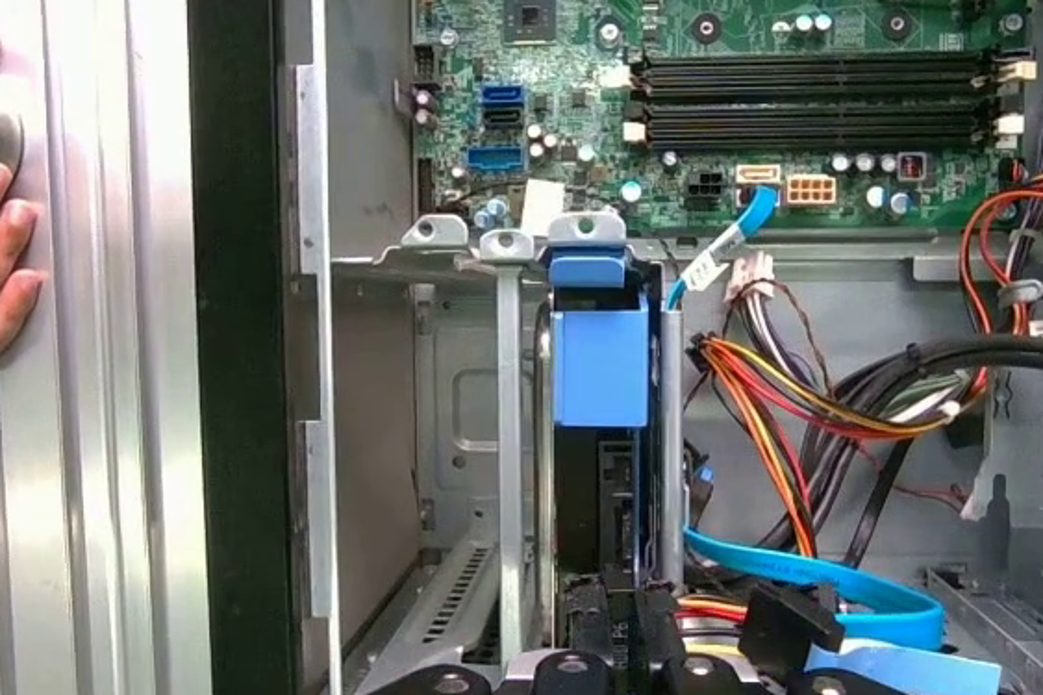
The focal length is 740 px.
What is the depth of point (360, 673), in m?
0.20
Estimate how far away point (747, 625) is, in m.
0.13
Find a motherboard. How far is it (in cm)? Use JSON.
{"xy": [649, 58], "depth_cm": 29.0}
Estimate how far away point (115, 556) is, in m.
0.34
